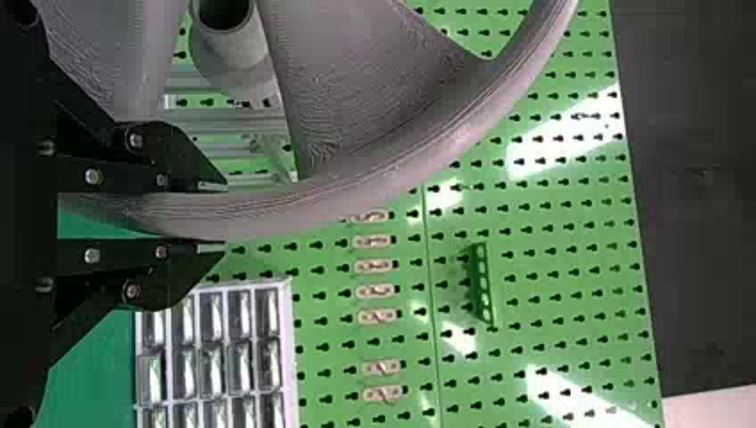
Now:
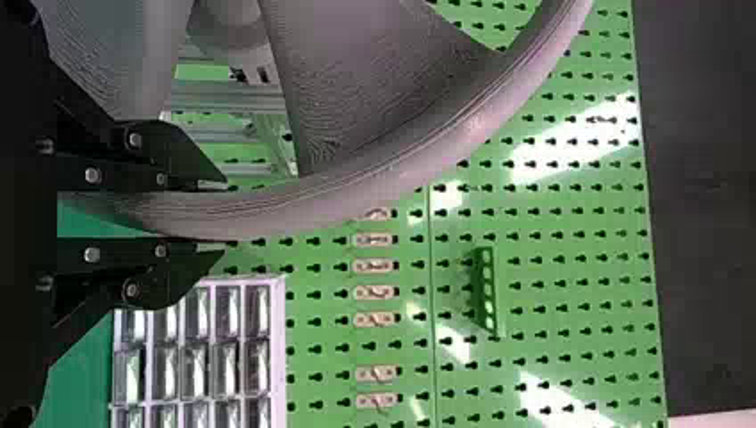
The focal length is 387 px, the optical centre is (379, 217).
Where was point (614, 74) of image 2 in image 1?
[596, 71]
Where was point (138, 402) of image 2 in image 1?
[161, 401]
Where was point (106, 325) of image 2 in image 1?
[127, 331]
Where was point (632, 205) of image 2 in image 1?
[618, 197]
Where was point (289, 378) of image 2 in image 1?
[300, 375]
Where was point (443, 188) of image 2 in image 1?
[436, 188]
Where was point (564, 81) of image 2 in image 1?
[549, 81]
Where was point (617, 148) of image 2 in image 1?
[602, 143]
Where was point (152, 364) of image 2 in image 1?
[172, 366]
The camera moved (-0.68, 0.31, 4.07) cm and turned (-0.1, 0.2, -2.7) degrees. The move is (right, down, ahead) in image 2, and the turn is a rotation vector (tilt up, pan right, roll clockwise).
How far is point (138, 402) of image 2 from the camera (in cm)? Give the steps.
In image 1: (161, 401)
Lens distortion: small
Corrected for the turn = (161, 401) rotated by (0.1, -0.2, 2.7) degrees = (151, 390)
Parallax in x = 151 − 138 = 13 px
Pixels from centre = 151 − 379 = -228 px
Depth = (focal length × move right − pixels from centre × move ahead) / parallax = (387 × (-0.68) − (-228) × 4.07) / 13 = (-263.16 − (-927.96)) / 13 = 664.8 / 13 = 51.1 cm
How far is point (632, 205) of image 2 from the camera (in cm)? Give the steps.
In image 1: (618, 197)
Lens distortion: small
Corrected for the turn = (618, 197) rotated by (0.1, -0.2, 2.7) degrees = (617, 208)
Parallax in x = 617 − 632 = -15 px
Pixels from centre = 617 − 379 = 238 px
Depth = (focal length × move right − pixels from centre × move ahead) / parallax = (387 × (-0.68) − 238 × 4.07) / (-15) = (-263.16 − 968.66) / (-15) = -1231.82 / (-15) = 82.1 cm
